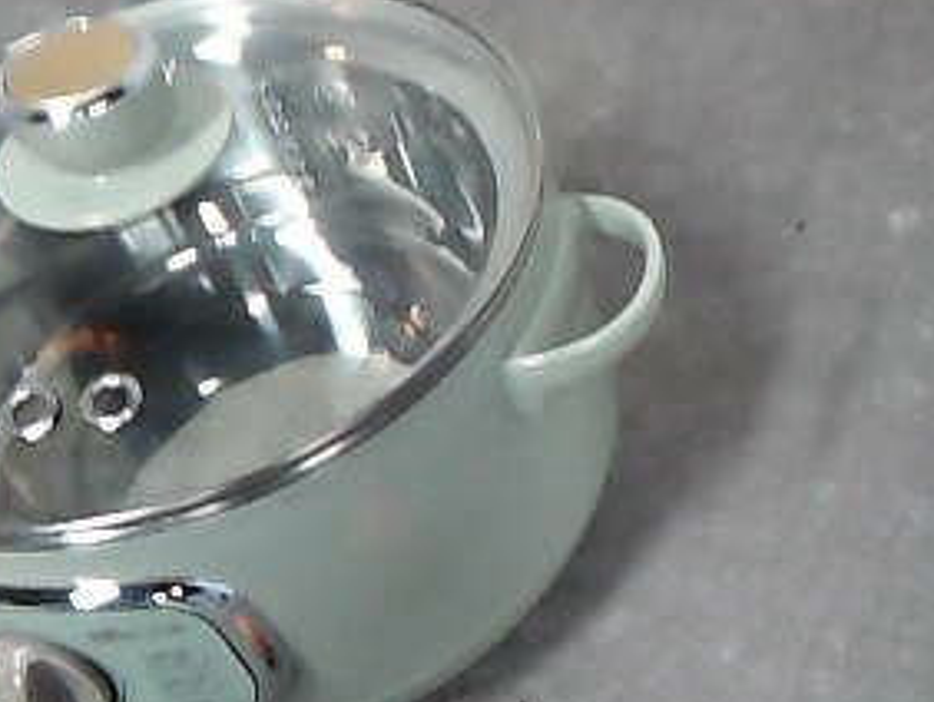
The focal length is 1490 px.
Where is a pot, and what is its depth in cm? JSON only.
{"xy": [365, 548], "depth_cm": 40.9}
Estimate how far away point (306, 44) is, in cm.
49.0
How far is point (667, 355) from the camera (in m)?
0.566
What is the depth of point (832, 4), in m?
0.678
